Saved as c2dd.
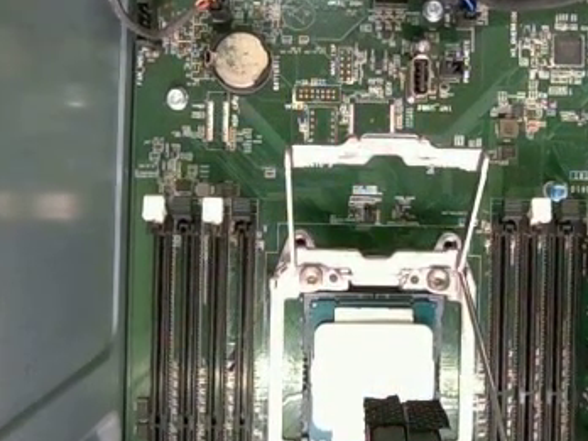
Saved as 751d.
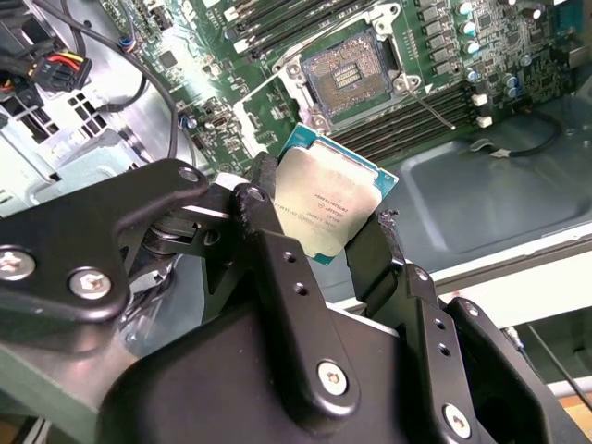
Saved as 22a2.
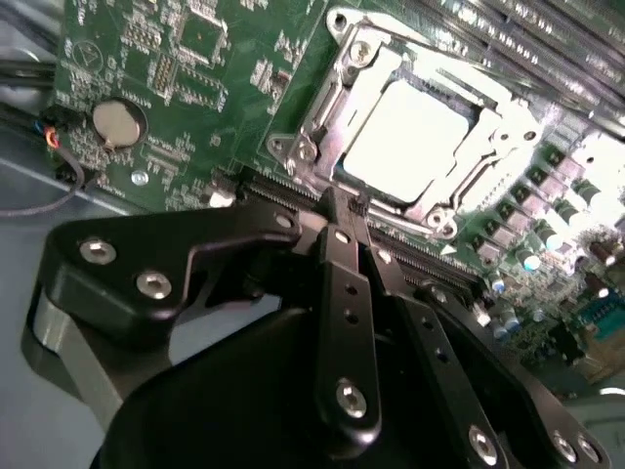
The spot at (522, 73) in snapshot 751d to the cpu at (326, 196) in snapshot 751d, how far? The distance is about 24.2 cm.
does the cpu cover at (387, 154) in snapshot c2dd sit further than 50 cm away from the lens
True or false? false
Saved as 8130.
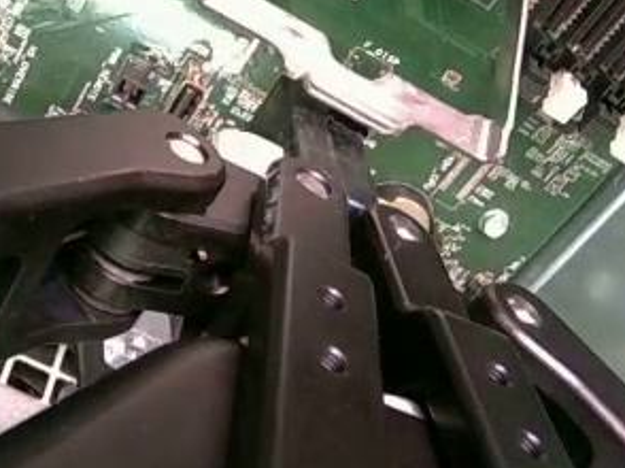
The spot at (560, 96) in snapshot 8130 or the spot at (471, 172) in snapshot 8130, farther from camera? The spot at (471, 172) in snapshot 8130 is further away.
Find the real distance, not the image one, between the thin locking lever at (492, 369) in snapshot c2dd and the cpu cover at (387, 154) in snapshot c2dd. Close to 8.9 cm.
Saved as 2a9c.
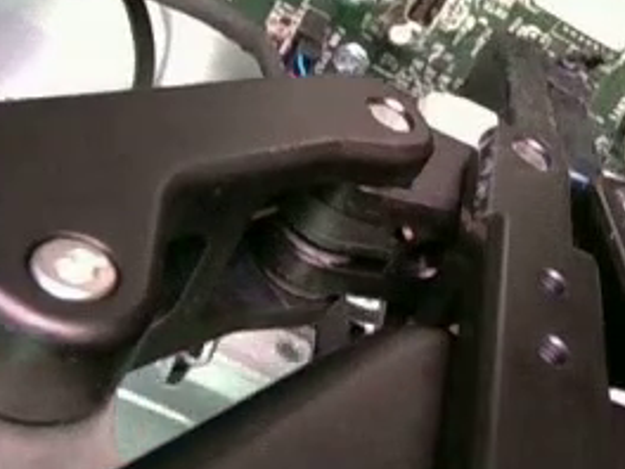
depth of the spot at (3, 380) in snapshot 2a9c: It's roughly 7.0 cm from the lens.
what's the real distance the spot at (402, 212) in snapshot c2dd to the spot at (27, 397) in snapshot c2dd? Best guess: 13.6 cm.
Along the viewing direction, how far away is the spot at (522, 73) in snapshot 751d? That's 28.5 cm.
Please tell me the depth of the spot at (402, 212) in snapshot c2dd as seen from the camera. The depth is 24.8 cm.
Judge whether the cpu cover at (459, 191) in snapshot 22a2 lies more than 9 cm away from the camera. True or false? true
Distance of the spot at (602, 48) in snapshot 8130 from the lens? I'd say 20.1 cm.
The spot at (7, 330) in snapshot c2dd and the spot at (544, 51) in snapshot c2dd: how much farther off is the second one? The gap is 6.8 cm.
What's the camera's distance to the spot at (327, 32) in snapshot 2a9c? Estimated at 20.7 cm.
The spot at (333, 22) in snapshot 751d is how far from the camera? Estimated at 26.6 cm.
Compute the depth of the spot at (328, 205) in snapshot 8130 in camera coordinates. It's about 11.9 cm away.
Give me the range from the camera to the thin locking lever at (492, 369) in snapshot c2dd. That's 24.7 cm.
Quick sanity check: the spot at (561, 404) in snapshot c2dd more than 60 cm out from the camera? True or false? false
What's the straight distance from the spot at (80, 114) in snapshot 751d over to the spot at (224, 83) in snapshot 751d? Around 12.0 cm.
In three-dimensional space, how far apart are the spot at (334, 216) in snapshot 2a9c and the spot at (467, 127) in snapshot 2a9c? Just about 3.2 cm.
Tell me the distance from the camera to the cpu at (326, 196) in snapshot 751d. 14.6 cm from the camera.
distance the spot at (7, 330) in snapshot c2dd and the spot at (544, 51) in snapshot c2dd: 19.9 cm
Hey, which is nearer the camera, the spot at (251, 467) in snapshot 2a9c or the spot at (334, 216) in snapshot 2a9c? The spot at (251, 467) in snapshot 2a9c is nearer.
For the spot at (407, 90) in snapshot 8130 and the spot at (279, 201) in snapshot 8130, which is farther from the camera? Probably the spot at (407, 90) in snapshot 8130.
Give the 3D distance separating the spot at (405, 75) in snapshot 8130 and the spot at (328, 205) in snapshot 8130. roughly 9.3 cm
